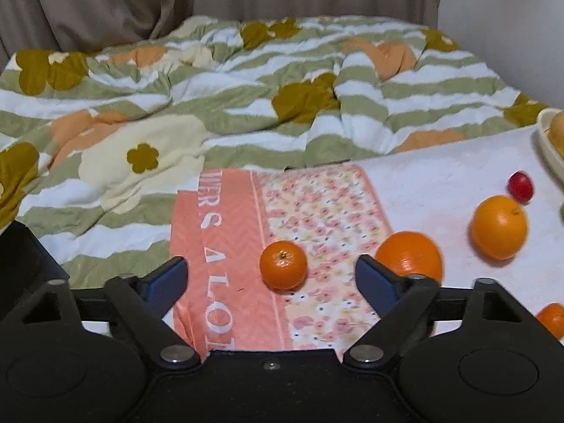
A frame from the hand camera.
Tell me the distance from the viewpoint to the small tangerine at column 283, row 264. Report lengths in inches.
Along the camera's viewing axis, the small tangerine at column 283, row 264 is 9.2 in out.

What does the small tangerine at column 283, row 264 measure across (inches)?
To fit around the small tangerine at column 283, row 264, the fingers should spread 1.5 in.

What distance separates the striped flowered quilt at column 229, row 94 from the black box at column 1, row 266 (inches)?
The vector from the striped flowered quilt at column 229, row 94 to the black box at column 1, row 266 has a length of 25.6 in.

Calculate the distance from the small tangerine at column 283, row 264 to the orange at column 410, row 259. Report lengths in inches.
Measured in 3D, the distance from the small tangerine at column 283, row 264 to the orange at column 410, row 259 is 3.7 in.

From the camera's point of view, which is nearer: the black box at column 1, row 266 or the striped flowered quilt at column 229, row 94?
The nearer to the camera, of the black box at column 1, row 266 and the striped flowered quilt at column 229, row 94, is the black box.

